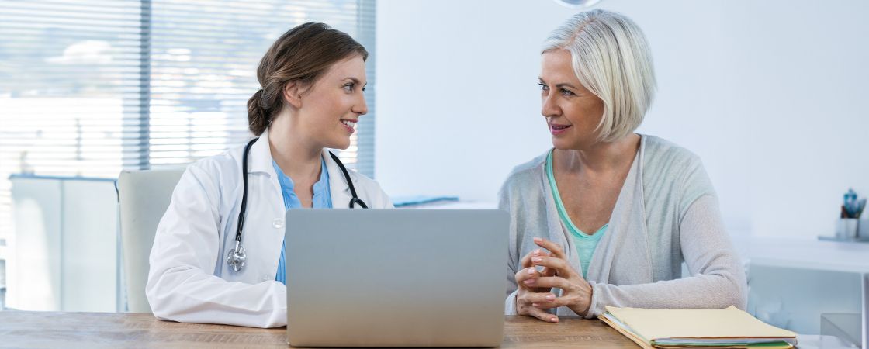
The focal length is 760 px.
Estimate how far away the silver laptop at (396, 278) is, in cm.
107.5
